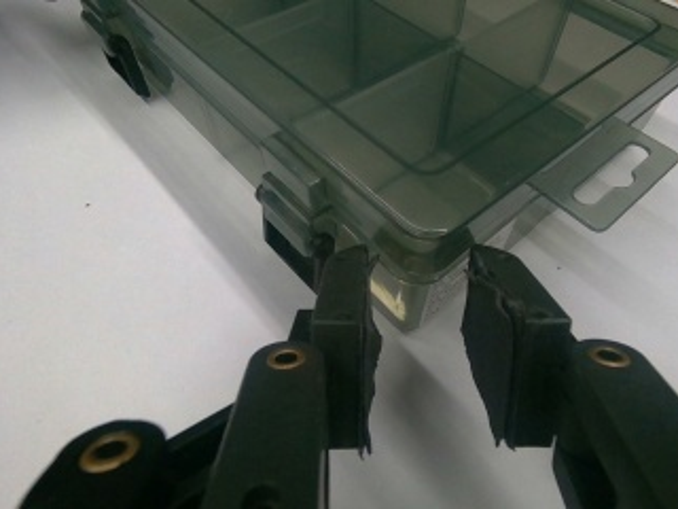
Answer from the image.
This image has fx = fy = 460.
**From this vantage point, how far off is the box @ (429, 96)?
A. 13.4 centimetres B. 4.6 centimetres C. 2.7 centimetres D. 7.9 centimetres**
A.

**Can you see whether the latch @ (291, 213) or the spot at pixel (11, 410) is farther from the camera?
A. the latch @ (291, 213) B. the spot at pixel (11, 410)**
B.

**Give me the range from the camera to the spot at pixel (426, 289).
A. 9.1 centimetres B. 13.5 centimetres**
A.

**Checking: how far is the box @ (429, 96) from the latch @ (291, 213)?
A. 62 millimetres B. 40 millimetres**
A.

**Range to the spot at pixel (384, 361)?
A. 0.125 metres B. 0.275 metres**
A.

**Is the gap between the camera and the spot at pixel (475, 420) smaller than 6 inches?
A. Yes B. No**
A.

